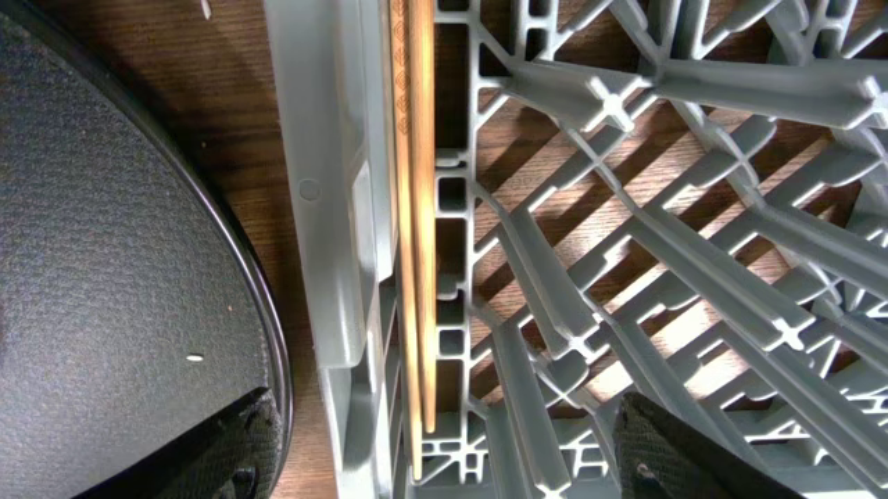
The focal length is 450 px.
In the wrist image, what vertical offset does the dishwasher rack near (x=333, y=208) have from the end effector's pointing axis, in m? A rough figure will do.
Answer:
Jog 0.04 metres up.
What is the separation between the fingertips and the chopsticks near (x=414, y=208), in m? A rough figure will do.
Answer:
0.08 metres, roughly.
What is the depth value of the dishwasher rack near (x=333, y=208), in m? A rough figure will do.
Answer:
Maybe 0.08 metres.
Measure the sideways offset of the dishwasher rack near (x=333, y=208) from the jaws. Answer in m. A rough figure will do.
Answer:
Approximately 0.02 metres to the left.
